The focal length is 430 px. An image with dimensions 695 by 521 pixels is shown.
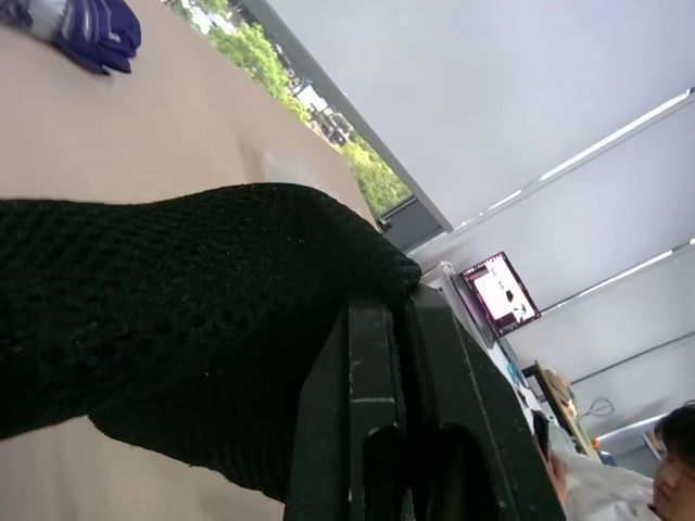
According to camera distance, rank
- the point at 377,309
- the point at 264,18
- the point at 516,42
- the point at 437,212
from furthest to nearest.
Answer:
the point at 437,212 > the point at 516,42 > the point at 264,18 > the point at 377,309

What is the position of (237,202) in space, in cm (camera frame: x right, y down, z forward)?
(-2.8, -1.5, 10.7)

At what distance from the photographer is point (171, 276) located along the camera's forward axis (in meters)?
0.093

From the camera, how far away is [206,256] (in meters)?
0.098

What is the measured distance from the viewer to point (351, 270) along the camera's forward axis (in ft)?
0.307

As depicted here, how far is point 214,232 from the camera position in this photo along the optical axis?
0.334ft

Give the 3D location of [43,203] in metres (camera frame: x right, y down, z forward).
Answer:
(-0.067, -0.013, 0.094)

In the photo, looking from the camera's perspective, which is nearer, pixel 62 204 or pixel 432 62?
pixel 62 204

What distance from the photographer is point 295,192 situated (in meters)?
0.105

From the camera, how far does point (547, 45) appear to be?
0.875 meters

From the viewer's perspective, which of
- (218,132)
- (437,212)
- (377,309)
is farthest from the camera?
(437,212)

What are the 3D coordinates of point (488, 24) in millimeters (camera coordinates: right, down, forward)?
(259, -444, 789)

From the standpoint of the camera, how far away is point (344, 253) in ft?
0.311

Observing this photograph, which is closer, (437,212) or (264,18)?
(264,18)

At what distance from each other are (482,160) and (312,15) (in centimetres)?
66.9

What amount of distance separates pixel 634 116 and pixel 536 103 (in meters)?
0.444

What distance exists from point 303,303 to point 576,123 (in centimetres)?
131.5

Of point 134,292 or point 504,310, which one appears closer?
point 134,292

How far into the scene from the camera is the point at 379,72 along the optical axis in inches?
31.73

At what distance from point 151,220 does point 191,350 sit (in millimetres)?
33

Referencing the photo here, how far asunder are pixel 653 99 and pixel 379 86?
891 mm

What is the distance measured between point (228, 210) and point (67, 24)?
24.2 centimetres

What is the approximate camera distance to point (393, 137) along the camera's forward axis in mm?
972
